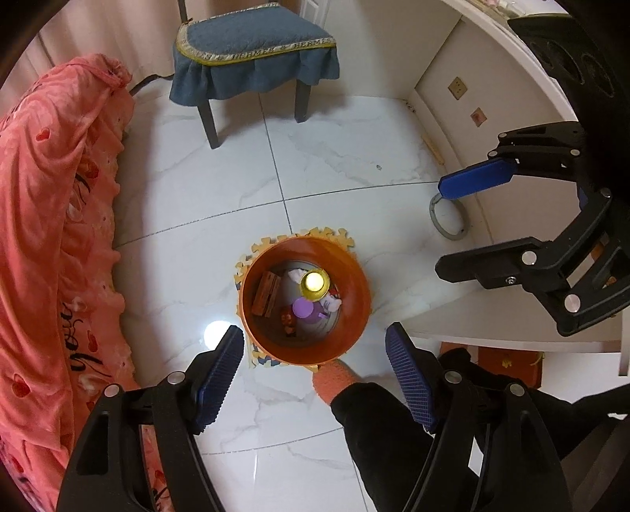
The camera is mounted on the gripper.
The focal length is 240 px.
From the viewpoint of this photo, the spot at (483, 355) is 74cm away.
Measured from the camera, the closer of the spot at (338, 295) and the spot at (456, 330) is the spot at (456, 330).
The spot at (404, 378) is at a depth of 8cm.
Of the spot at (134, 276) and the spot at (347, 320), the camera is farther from the spot at (134, 276).
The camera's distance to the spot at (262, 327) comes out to 60cm.
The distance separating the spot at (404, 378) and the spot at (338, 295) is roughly 53cm.
